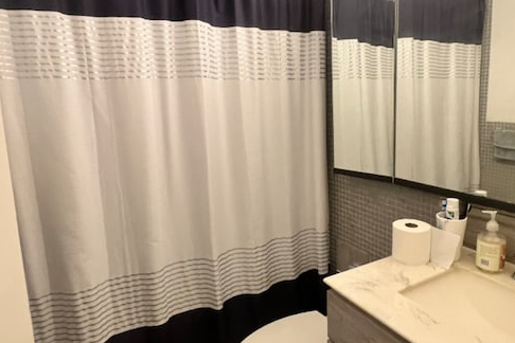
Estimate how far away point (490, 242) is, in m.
1.148
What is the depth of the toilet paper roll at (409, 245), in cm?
122.6
